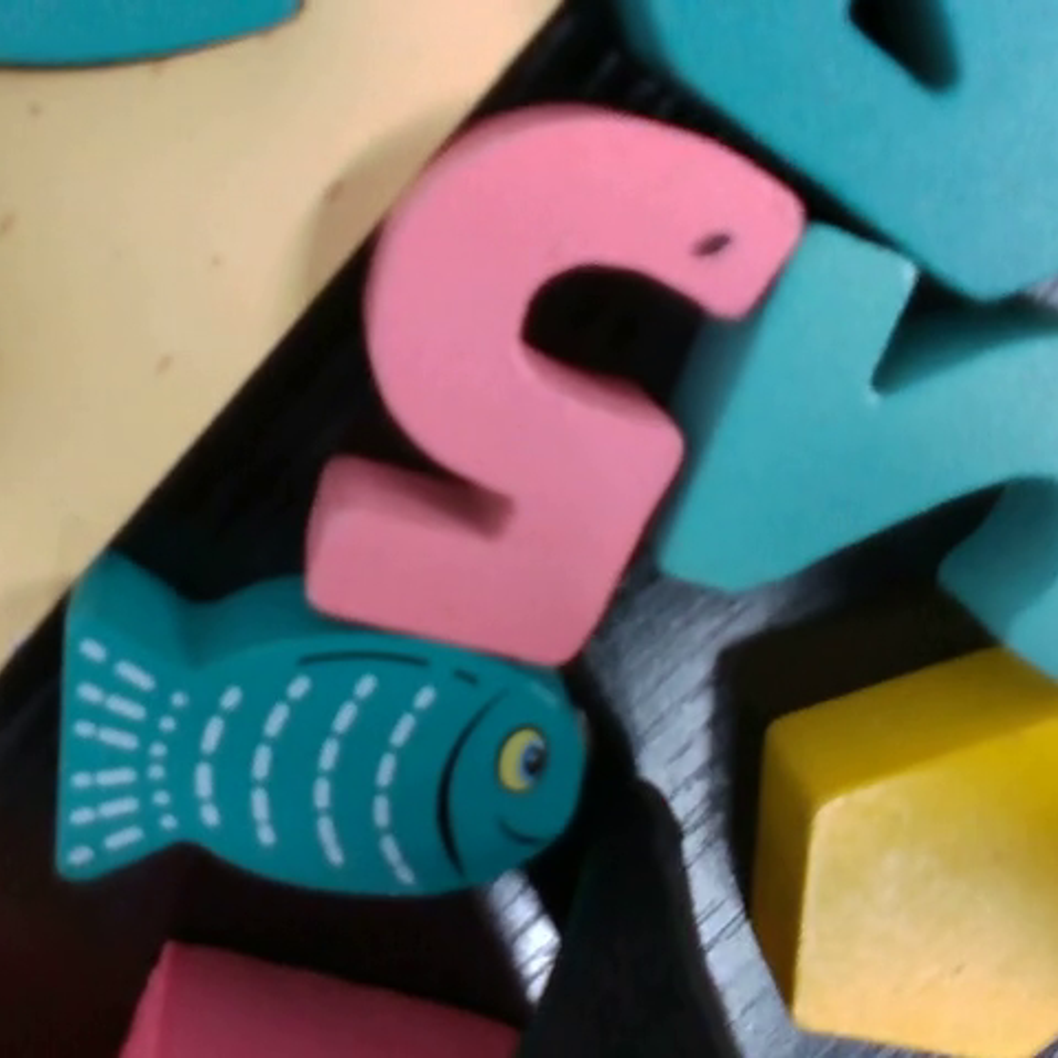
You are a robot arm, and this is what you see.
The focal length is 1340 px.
How far off is the teal fish from whoever took this picture (m)? Reply in plain English.
Answer: 0.095 metres.
Work out how long the teal fish is. (Unit: m) Reply in plain English.
Answer: 0.037 metres end to end.
